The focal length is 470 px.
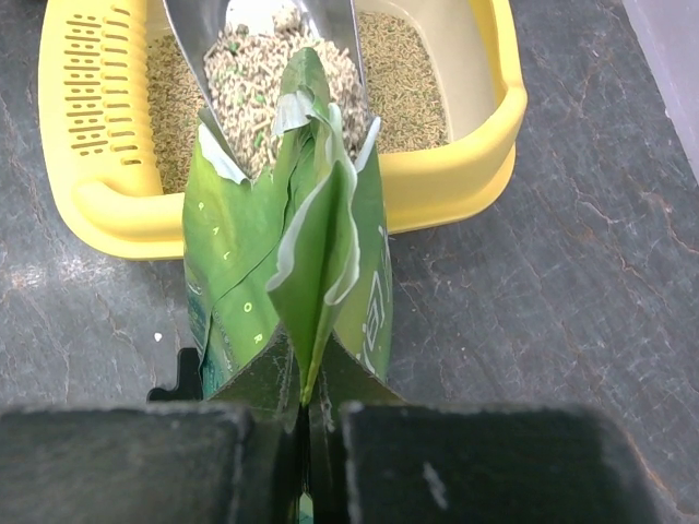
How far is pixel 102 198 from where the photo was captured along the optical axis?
0.309 meters

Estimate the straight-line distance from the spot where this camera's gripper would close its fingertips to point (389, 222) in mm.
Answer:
211

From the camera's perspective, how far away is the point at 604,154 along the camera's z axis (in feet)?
1.646

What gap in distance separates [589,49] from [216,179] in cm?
49.5

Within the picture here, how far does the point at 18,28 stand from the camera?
0.436 metres

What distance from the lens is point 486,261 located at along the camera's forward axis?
0.455 metres

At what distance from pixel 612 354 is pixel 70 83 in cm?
51.6

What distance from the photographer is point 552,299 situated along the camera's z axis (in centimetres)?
45.6

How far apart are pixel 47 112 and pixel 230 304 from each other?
10.02 inches

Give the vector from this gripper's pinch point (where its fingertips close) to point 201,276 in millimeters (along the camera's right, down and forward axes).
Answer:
(-54, -11, 63)

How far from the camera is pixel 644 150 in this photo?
1.674 ft

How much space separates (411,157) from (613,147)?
31.0cm

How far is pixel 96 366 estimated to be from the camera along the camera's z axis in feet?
1.241

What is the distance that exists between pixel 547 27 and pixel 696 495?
47.8 centimetres

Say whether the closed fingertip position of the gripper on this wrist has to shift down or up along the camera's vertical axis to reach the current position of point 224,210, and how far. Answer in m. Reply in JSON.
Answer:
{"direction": "up", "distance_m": 0.041}

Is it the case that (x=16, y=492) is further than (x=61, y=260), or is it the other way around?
(x=61, y=260)

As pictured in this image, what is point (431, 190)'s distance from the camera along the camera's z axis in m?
0.332

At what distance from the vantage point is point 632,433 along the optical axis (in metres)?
0.438

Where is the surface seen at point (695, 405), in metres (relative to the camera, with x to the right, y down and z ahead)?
(0.315, 0.132, 0.453)

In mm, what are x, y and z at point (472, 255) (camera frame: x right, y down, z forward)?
(114, -6, 454)

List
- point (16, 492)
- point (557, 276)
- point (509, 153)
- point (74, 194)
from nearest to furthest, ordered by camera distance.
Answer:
point (16, 492)
point (74, 194)
point (509, 153)
point (557, 276)

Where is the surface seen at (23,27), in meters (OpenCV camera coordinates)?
(-0.322, -0.232, 0.437)

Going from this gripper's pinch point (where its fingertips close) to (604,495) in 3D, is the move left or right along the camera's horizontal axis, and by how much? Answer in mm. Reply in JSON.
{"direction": "right", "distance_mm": 31}

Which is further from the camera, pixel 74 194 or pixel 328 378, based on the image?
pixel 74 194

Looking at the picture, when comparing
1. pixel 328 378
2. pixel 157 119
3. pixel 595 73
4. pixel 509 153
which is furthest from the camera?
pixel 595 73

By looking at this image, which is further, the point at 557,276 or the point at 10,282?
the point at 557,276

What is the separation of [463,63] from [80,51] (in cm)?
32.2
